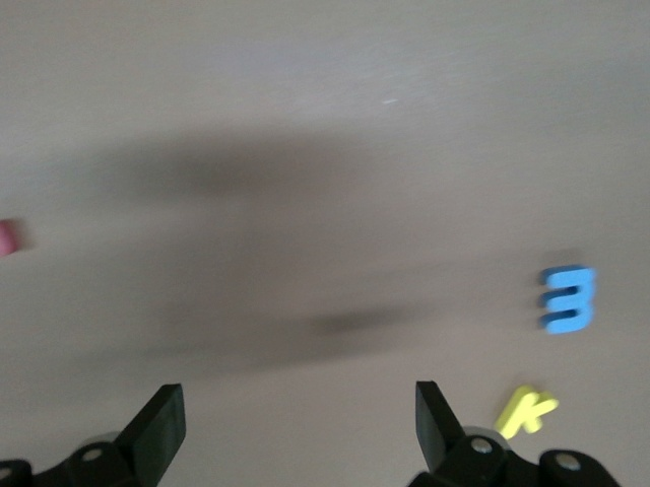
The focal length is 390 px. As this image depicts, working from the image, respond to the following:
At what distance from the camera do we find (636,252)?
0.690 feet

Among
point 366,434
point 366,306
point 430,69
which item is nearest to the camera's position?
point 430,69

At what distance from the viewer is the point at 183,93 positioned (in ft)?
0.58

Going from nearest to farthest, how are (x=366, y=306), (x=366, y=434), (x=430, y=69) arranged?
(x=430, y=69) → (x=366, y=306) → (x=366, y=434)

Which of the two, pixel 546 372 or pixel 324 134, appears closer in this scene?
pixel 324 134

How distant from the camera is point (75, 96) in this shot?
0.17 meters

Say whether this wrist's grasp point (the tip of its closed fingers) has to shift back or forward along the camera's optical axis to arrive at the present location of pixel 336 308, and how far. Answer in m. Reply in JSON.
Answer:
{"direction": "forward", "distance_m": 0.048}

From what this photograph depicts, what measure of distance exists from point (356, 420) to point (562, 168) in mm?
178

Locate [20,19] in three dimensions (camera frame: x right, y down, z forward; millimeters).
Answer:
(-130, -96, 166)

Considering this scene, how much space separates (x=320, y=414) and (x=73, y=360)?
141 millimetres

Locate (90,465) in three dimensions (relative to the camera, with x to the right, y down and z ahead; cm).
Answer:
(-6.0, 5.6, 9.8)

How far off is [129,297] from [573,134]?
0.783 feet

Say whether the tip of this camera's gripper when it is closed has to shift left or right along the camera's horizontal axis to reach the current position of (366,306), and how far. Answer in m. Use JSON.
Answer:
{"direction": "right", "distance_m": 0.032}

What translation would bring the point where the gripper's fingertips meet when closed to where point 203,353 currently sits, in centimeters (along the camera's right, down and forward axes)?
(-5.7, 0.0, 5.2)

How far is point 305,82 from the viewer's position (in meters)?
0.18

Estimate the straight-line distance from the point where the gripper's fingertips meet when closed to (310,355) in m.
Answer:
0.06

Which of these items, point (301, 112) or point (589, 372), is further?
point (589, 372)

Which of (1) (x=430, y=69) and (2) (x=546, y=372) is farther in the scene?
(2) (x=546, y=372)

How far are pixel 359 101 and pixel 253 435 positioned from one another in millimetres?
196

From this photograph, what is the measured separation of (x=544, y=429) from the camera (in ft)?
0.79

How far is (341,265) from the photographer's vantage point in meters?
0.20

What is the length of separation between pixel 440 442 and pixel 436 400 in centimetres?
1.6

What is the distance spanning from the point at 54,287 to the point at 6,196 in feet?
0.16

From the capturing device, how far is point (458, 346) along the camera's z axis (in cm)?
22.2

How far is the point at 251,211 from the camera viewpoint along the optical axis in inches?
7.66

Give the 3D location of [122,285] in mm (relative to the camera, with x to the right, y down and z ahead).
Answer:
(-106, 21, 202)

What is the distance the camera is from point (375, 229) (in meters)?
0.20
